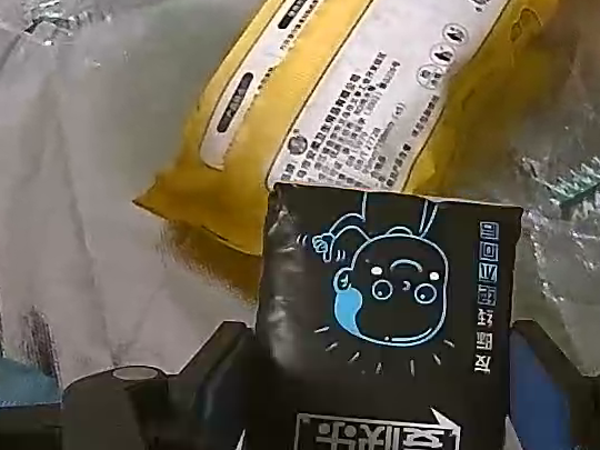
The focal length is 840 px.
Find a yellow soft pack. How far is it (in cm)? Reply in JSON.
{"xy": [377, 59], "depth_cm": 24.5}
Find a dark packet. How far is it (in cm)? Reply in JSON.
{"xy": [382, 305], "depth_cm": 13.8}
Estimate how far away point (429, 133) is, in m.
0.241
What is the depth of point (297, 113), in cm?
24.0
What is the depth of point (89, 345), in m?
0.249
